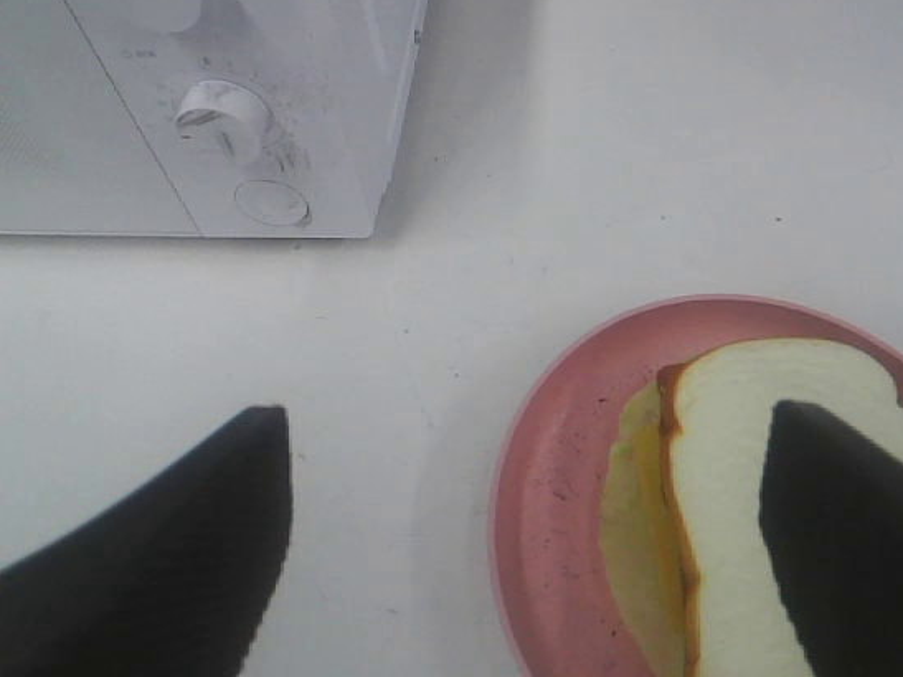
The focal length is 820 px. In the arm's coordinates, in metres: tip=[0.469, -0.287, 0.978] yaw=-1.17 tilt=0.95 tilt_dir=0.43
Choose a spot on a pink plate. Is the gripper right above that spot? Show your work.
Pink plate: at (565, 626)
Going straight down, the gripper lands at: (540, 671)
Offset right in the picture ≈ 0.010 m
Offset up in the picture ≈ 0.014 m
Picture right, in the arm's axes = (cos(yaw), sin(yaw)) = (cos(-1.17), sin(-1.17)) = (0.390, -0.921)
Picture up, in the arm's axes = (-sin(yaw), cos(yaw)) = (0.921, 0.390)
Move = offset right * picture right + offset up * picture up = 0.010 * (0.390, -0.921) + 0.014 * (0.921, 0.390) = (0.017, -0.004) m
New position = tip + move = (0.469, -0.287) + (0.017, -0.004) = (0.486, -0.291) m
Distance to move = sqrt(0.017^2 + (-0.004)^2) = 0.017 m
Lined up (within 0.02 m)? 0.017 < 0.02, so yes
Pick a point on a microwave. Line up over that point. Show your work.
Microwave: at (208, 42)
Going straight down, the gripper lands at: (540, 671)
Offset right in the picture ≈ -0.128 m
Offset up in the picture ≈ 0.215 m
Picture right, in the arm's axes = (cos(yaw), sin(yaw)) = (cos(-1.17), sin(-1.17)) = (0.390, -0.921)
Picture up, in the arm's axes = (-sin(yaw), cos(yaw)) = (0.921, 0.390)
Move = offset right * picture right + offset up * picture up = -0.128 * (0.390, -0.921) + 0.215 * (0.921, 0.390) = (0.148, 0.202) m
New position = tip + move = (0.469, -0.287) + (0.148, 0.202) = (0.617, -0.085) m
Distance to move = sqrt(0.148^2 + 0.202^2) = 0.250 m
Lined up already (within 0.02 m)? 0.250 >= 0.02, so no
